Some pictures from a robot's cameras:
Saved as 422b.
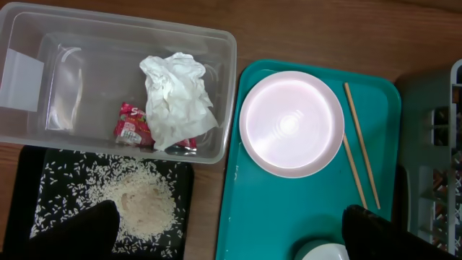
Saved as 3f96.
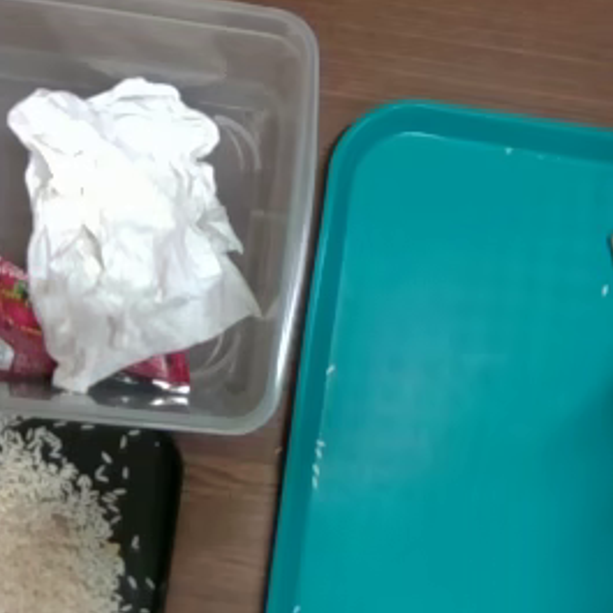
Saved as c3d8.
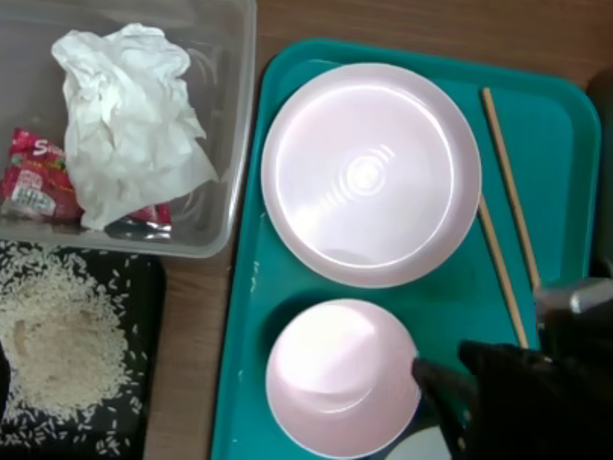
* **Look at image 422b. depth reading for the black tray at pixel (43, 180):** 39 cm
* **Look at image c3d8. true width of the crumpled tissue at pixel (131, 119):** 10 cm
